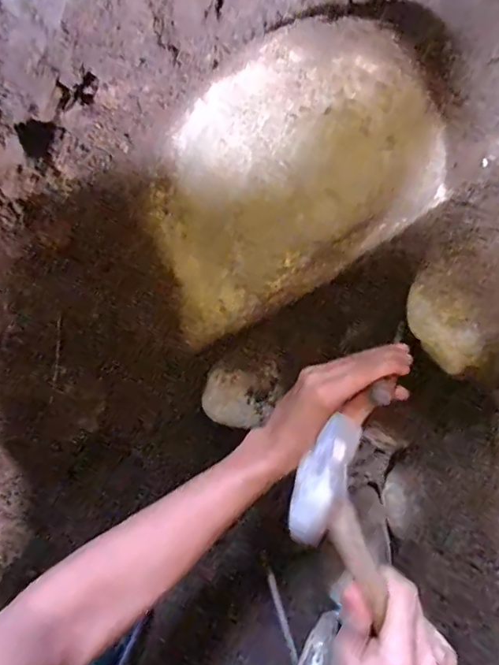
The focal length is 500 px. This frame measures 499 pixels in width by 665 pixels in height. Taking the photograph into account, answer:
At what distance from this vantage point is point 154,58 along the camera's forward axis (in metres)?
0.491

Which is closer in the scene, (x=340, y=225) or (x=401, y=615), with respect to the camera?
(x=401, y=615)

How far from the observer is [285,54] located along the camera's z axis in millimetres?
426

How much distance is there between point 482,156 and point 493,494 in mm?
344

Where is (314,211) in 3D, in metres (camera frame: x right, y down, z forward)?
(0.055, -0.102, 0.424)

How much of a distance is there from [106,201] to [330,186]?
0.277m

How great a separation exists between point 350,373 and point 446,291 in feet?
0.427

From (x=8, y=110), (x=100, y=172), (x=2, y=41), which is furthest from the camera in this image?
(x=100, y=172)

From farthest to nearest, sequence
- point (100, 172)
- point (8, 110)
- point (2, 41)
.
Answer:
1. point (100, 172)
2. point (8, 110)
3. point (2, 41)

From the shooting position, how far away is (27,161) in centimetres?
50.8

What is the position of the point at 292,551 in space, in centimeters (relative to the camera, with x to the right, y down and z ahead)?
(5.1, 26.0, 59.6)

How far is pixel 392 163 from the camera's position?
16.03 inches

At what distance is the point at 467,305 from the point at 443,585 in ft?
0.989

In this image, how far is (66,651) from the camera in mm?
343

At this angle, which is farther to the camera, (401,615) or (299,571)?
(299,571)

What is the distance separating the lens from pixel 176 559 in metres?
0.403

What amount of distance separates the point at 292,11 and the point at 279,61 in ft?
0.370

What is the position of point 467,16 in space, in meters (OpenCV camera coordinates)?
(0.201, -0.292, 0.463)

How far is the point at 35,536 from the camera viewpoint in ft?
1.931

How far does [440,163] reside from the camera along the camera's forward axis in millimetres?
428

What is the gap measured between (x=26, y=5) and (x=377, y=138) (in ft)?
0.976

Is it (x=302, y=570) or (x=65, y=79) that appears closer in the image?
(x=65, y=79)

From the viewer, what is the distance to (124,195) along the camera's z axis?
1.854 ft
